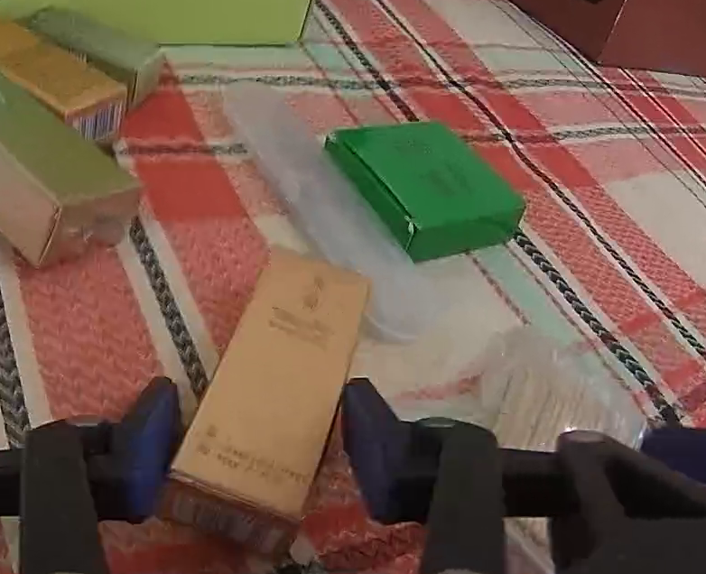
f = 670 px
Please tell me the depth of the slim gold carton seen at (281,388) as seen from the camera. Round it.
=> approximately 0.14 m
Between the plaid bedspread seen at (678,208) and the orange carton seen at (55,72), which is at greater depth?
=> the plaid bedspread
How far into the scene is the spot at pixel (524,60), counting from the camera? Round it.
=> approximately 0.42 m
Estimate how far from the lens the spot at pixel (88,263) is. Round it.
=> approximately 0.19 m
From where this photo was taken, how far away is the flat green box seen at (425,180)? Round it.
=> approximately 0.25 m
From the camera's point of view, which is nearer: the small olive carton seen at (109,54) or the brown box seen at (615,0)?
=> the small olive carton
How far away does the long green carton seen at (1,135) sit from the point where this was shot? Round it.
=> approximately 0.17 m
